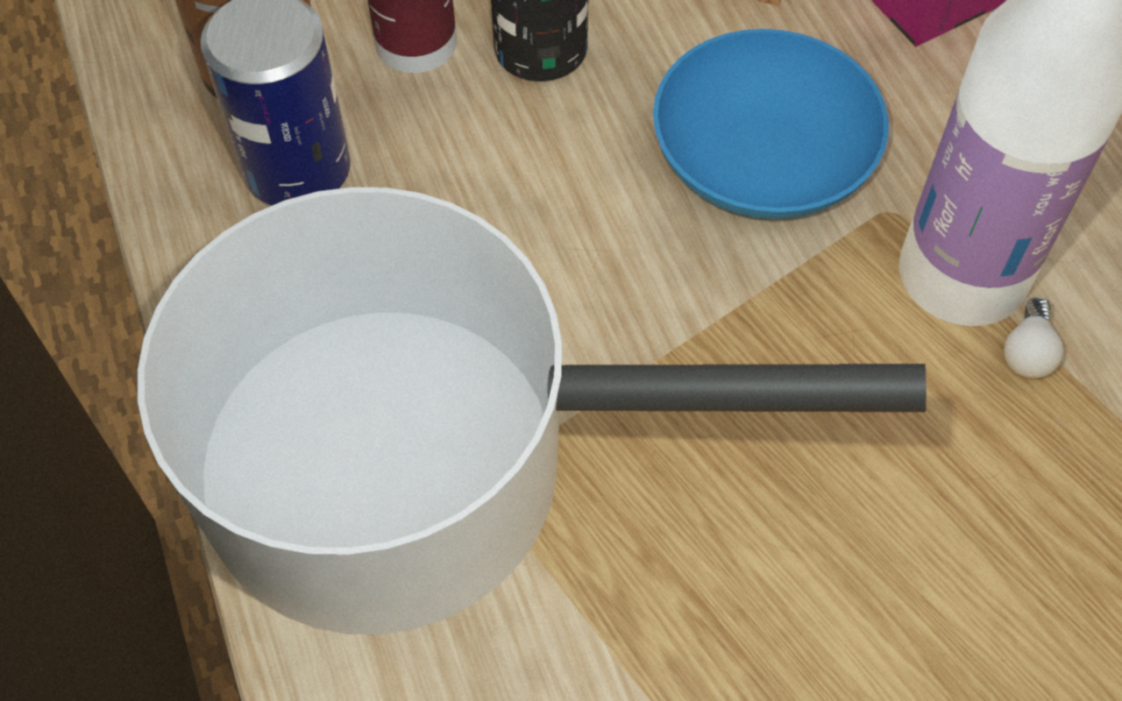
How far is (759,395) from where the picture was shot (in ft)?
2.093

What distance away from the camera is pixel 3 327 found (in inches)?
45.61

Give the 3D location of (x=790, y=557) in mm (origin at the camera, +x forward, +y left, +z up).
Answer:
(735, -120, -108)

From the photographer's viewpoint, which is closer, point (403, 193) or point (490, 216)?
point (403, 193)

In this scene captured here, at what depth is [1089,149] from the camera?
674mm

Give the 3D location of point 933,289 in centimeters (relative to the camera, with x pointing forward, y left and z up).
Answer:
(79.2, -21.0, 3.4)

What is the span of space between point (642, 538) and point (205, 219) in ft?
1.084

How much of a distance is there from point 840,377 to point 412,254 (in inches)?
9.79

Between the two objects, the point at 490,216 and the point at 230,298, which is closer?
the point at 230,298

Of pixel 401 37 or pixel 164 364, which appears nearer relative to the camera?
pixel 164 364

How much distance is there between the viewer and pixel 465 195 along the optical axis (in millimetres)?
855

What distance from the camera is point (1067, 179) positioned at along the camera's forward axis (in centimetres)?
69.1

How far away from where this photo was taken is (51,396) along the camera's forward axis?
1.267 meters

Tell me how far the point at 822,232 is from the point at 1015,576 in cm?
23.2

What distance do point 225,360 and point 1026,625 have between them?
0.442m

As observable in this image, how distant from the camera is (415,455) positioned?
762 mm

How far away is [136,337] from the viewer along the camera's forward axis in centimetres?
179.8
